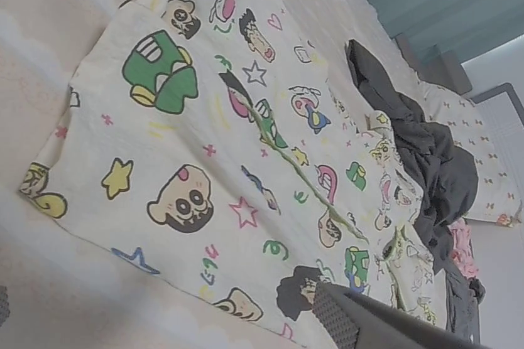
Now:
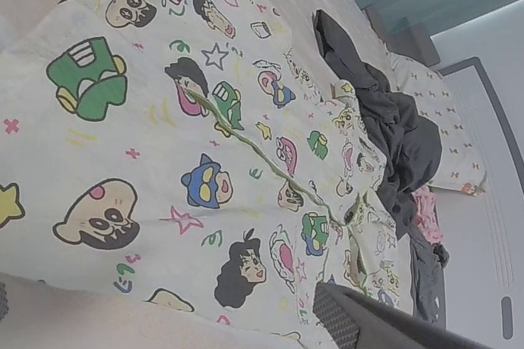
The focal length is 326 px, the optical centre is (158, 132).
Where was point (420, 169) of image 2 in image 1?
[457, 201]
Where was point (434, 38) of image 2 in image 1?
[465, 65]
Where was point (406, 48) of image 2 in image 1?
[437, 76]
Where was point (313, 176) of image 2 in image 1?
[352, 208]
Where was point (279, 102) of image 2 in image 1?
[316, 127]
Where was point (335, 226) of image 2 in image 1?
[374, 261]
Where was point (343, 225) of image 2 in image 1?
[382, 259]
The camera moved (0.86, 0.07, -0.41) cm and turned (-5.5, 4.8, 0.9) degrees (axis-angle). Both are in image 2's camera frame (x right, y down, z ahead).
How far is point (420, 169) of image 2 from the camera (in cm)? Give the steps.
In image 1: (457, 201)
Lens distortion: too large to triangulate
Depth by eye ≈ 55.5 cm
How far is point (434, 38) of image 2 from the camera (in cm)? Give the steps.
In image 1: (465, 65)
Lens distortion: too large to triangulate
Depth by eye ≈ 153.9 cm
